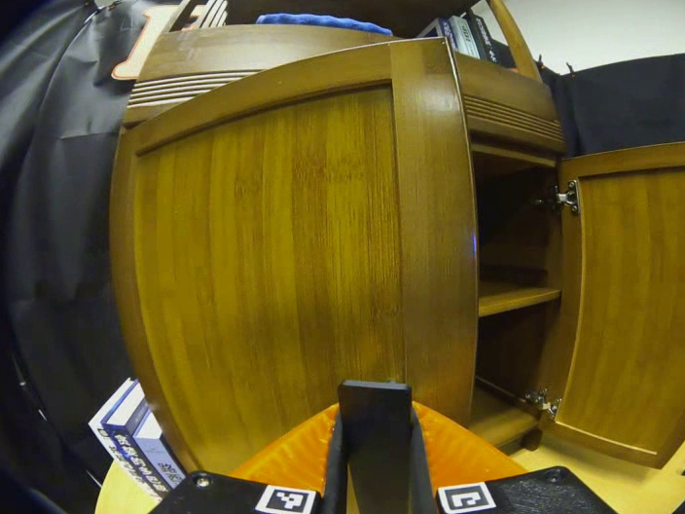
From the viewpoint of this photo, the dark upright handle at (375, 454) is 10 cm away.
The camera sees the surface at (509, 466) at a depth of 6 cm.
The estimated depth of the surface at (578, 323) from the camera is 34 cm.
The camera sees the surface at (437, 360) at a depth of 14 cm.
